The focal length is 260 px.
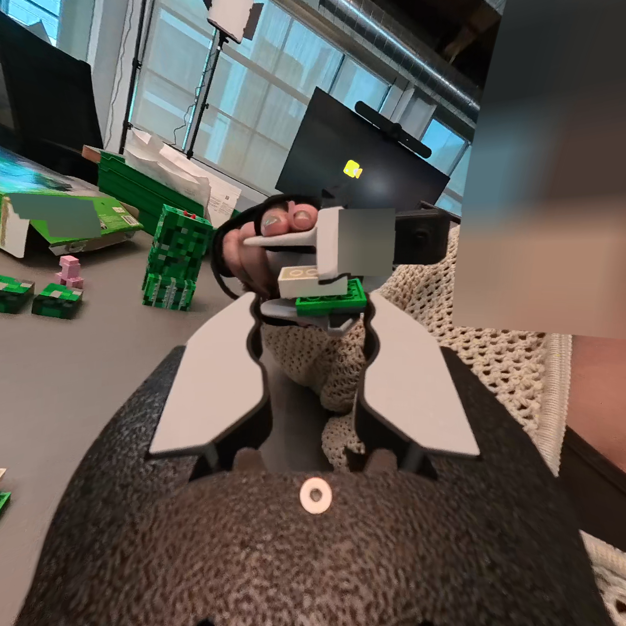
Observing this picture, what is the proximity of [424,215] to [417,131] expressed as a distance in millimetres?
4461

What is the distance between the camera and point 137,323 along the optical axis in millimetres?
355

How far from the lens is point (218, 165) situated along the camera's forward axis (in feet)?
12.547

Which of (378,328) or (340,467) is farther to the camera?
(340,467)

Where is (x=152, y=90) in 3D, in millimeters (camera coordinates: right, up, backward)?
(-2079, 2888, -3408)

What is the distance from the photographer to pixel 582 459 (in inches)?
5.17

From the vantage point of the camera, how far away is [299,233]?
13.3 cm

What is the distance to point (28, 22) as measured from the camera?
2983mm

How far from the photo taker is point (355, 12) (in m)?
2.697

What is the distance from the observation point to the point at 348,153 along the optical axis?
8.822ft

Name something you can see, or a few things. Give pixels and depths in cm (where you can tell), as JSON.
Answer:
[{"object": "white brick", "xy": [306, 283], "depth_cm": 12.2}, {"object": "green plate", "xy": [330, 300], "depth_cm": 12.2}, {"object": "opened green box", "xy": [78, 220]}, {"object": "tall green blocky build", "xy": [176, 257], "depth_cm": 39.6}]

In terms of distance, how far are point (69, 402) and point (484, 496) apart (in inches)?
11.98

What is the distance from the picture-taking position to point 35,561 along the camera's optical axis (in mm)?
147

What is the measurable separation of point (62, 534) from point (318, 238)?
112mm

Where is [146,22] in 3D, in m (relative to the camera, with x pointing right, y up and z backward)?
(-1.975, 3.441, -3.116)

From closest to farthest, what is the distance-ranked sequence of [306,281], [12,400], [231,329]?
1. [231,329]
2. [306,281]
3. [12,400]

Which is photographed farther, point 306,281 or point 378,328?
point 306,281

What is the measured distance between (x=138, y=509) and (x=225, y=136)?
4.588 m
